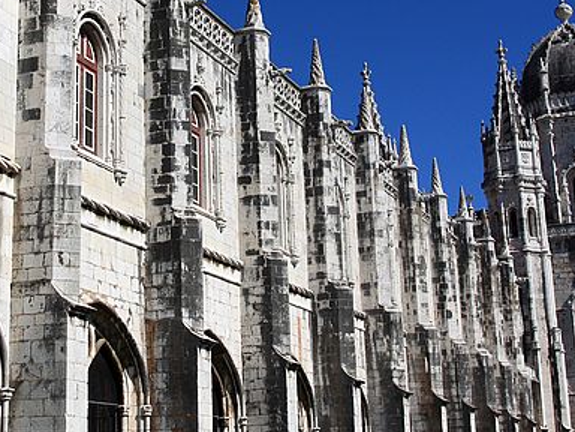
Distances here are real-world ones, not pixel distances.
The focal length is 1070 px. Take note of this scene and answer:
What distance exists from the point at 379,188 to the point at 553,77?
4343 centimetres

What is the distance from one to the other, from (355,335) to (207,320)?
8820 millimetres

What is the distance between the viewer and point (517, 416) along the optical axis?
53.0m

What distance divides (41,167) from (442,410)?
24.5m

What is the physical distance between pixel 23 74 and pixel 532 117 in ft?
204

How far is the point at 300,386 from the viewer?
30.6m

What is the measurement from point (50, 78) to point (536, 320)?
164 feet

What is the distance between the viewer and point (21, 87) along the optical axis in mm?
18567

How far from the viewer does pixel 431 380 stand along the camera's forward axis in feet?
130

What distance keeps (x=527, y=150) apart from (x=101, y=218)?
54.6 m

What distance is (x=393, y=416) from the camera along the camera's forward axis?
114ft

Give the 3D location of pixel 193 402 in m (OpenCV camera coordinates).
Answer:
(-1.90, 3.76, 21.59)

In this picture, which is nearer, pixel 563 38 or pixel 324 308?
pixel 324 308

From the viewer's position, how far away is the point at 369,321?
36433 millimetres

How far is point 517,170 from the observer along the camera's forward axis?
70.9m

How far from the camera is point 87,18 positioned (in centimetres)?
2191

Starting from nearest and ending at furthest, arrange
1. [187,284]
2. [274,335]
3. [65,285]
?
[65,285], [187,284], [274,335]

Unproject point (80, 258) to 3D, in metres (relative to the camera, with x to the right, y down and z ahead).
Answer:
(-3.63, 0.75, 18.45)

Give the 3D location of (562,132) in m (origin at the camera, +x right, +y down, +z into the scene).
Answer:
(18.76, -5.77, 76.13)

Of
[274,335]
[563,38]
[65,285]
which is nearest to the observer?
[65,285]

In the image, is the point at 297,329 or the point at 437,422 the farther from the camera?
the point at 437,422

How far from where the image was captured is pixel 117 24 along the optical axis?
2285 cm

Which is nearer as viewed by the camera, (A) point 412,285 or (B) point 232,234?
(B) point 232,234
